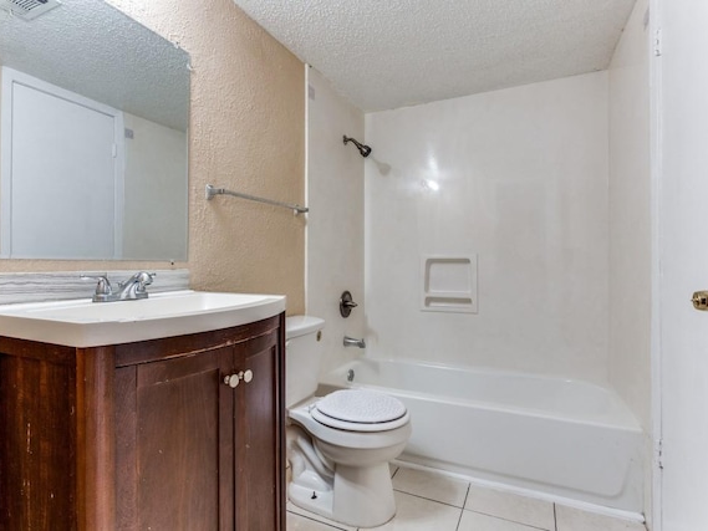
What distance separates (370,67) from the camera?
2105mm

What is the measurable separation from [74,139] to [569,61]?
2.30 metres

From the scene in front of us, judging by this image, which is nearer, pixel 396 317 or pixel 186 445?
pixel 186 445

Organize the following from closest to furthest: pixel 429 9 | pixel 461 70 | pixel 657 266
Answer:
pixel 657 266, pixel 429 9, pixel 461 70

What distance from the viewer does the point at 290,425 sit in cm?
173

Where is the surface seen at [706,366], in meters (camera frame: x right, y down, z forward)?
(0.88, 0.25, 0.98)

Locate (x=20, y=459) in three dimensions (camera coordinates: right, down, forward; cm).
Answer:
(-69, 40, 77)

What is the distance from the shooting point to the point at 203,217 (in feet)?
4.76

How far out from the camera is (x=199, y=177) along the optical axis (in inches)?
56.7

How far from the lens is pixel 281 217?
1.91 metres

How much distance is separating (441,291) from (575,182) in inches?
39.7

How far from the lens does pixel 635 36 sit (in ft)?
5.30

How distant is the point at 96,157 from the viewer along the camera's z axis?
3.71ft

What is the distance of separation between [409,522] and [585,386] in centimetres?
128

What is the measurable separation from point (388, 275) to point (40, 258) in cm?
202

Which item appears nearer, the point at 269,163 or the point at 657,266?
the point at 657,266

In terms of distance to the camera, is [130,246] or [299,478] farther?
[299,478]

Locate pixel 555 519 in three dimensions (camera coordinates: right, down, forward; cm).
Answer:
(82, 103, 157)

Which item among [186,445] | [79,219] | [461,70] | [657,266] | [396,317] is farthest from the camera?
[396,317]

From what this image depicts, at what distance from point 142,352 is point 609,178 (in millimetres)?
2397

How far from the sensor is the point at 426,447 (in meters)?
1.91

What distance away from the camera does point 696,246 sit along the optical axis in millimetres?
1047

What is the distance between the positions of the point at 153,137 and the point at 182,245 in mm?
382
